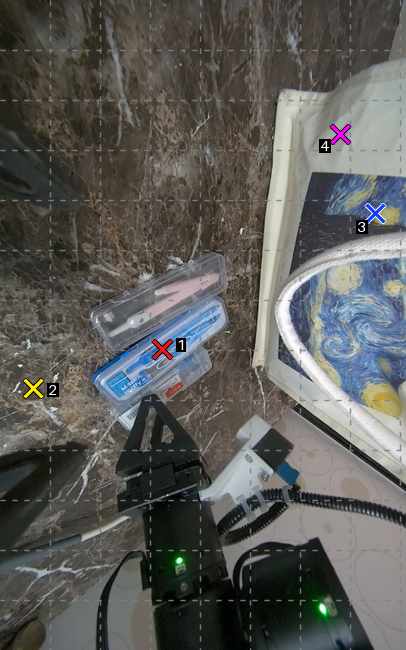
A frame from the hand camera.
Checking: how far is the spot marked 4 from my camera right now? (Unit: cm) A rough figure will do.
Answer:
About 19 centimetres.
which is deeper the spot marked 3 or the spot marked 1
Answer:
The spot marked 1.
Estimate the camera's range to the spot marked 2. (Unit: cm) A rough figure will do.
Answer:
About 20 centimetres.
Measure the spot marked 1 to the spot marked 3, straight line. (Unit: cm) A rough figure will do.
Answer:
About 21 centimetres.
